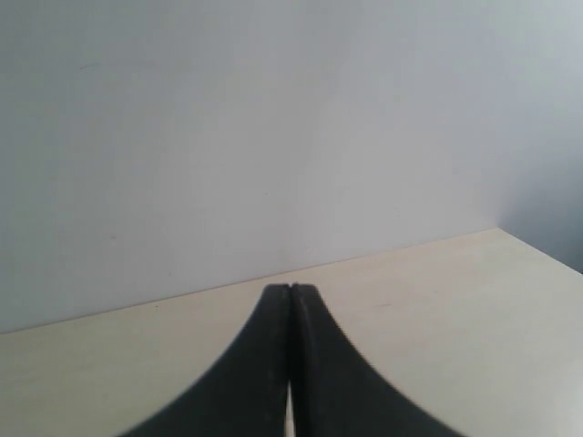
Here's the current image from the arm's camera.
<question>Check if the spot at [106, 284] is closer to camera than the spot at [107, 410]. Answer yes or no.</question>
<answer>no</answer>
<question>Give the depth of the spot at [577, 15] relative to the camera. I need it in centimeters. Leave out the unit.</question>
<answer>85.3</answer>
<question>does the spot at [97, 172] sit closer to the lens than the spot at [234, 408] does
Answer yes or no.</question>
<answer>no</answer>
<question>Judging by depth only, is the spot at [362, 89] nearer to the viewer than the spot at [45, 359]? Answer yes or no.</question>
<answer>no</answer>
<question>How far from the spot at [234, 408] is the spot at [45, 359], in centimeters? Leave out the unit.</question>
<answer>62.3</answer>
